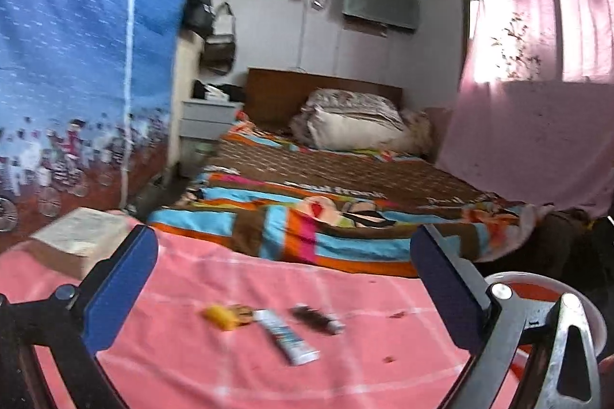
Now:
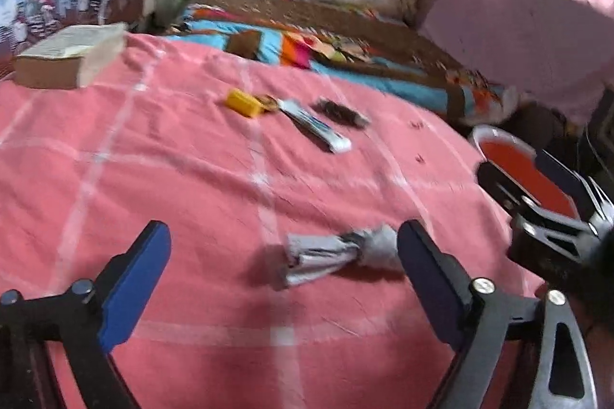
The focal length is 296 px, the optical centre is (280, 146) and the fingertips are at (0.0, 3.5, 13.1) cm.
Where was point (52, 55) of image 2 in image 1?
[60, 246]
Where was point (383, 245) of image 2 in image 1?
out of view
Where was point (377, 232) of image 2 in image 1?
out of view
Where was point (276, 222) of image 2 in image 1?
out of view
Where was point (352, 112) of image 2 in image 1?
[326, 319]
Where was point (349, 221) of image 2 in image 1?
out of view
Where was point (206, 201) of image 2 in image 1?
[173, 405]
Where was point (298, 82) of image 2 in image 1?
[282, 284]
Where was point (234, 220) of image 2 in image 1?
out of view
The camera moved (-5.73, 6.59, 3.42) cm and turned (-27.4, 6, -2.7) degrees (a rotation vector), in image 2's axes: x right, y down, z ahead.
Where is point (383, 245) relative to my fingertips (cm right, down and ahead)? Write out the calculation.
Same point in image 1: out of view, so can't triangulate
Depth by eye ≈ 13.4 cm
Right of the camera ≈ 5.1 cm
Down from the camera ≈ 4.9 cm
Offset = (right, down, depth) - fingertips = (5.1, 4.9, 13.4) - (0.0, 3.5, 13.1) = (5.1, 1.4, 0.3) cm
Between the fingers? no
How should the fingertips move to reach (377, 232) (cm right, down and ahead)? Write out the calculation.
Same point in image 1: out of view, so can't triangulate
Depth by eye ≈ 14.0 cm
Right of the camera ≈ 4.9 cm
Down from the camera ≈ 4.4 cm
Offset = (right, down, depth) - fingertips = (4.9, 4.4, 14.0) - (0.0, 3.5, 13.1) = (4.9, 0.9, 0.9) cm
Between the fingers? maybe
